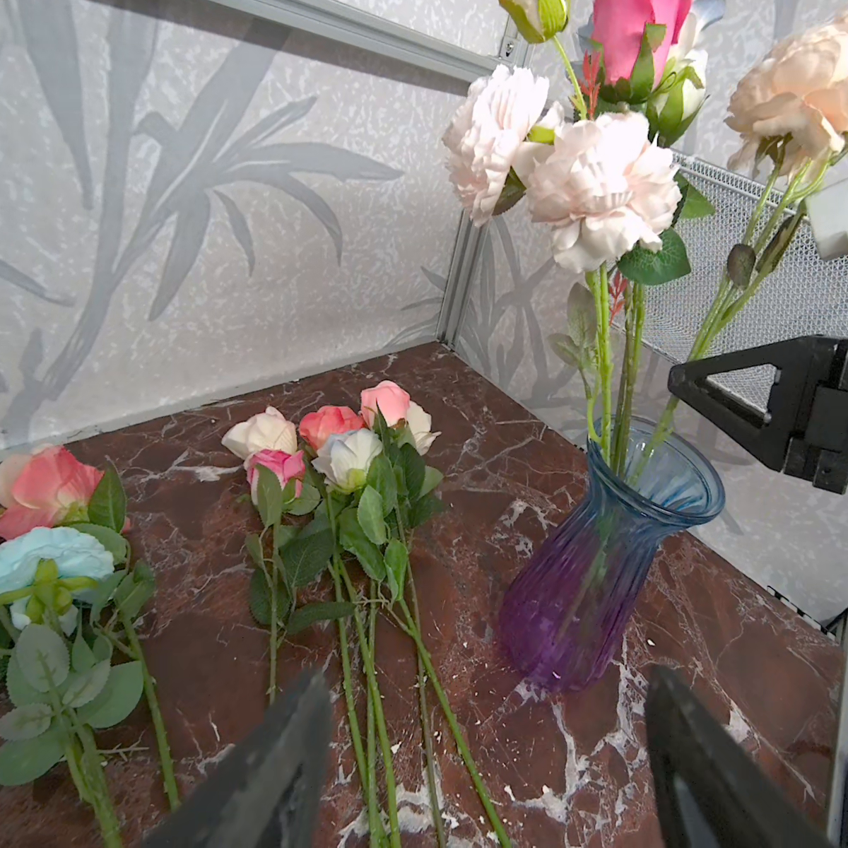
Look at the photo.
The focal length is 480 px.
Tallying items from right to left across the image, does the pale pink peony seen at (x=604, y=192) get tallied before the pale blue rose seen at (x=1, y=572)? yes
Is the gripper's left side, from the camera's view, the side facing the vase? no
If this photo were converted to a disparity image with closer points shown lighter, which would be lighter, the vase or the pale pink peony? the pale pink peony
Is it untrue that the vase is not right of the pale blue rose seen at (x=1, y=572)? yes
Treating the picture as a map oriented with north at the top, which is further south: the pale blue rose seen at (x=1, y=572) or the pale pink peony? the pale blue rose
